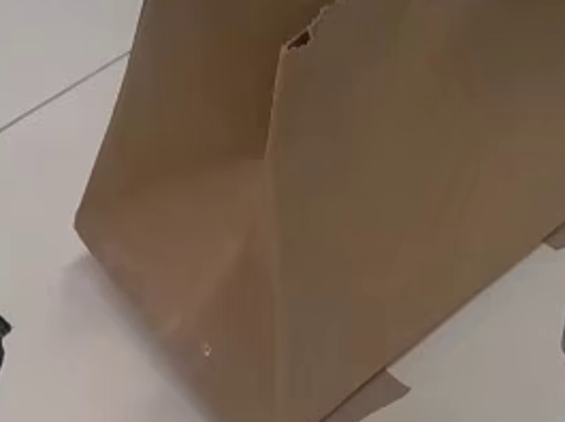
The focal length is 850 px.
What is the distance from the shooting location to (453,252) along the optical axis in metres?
0.261

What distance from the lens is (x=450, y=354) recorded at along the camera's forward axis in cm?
26.9

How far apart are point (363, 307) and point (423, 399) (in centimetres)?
4.1

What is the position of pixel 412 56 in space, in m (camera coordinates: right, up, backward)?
(0.030, 0.036, -0.201)

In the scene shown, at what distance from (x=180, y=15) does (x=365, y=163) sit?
5.6cm

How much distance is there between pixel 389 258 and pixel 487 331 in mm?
63

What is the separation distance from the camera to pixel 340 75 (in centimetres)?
18.5

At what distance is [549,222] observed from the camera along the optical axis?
0.303 metres

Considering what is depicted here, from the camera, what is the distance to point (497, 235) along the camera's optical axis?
0.279 metres

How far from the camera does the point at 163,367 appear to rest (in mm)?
259

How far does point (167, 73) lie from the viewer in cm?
20.4

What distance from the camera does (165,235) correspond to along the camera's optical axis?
9.28 inches

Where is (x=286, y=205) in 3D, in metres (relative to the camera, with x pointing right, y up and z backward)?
(0.000, 0.001, -0.192)

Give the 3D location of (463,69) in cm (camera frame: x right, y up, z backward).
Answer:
(4.5, 3.6, -21.9)

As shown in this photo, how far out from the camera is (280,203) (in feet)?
0.621
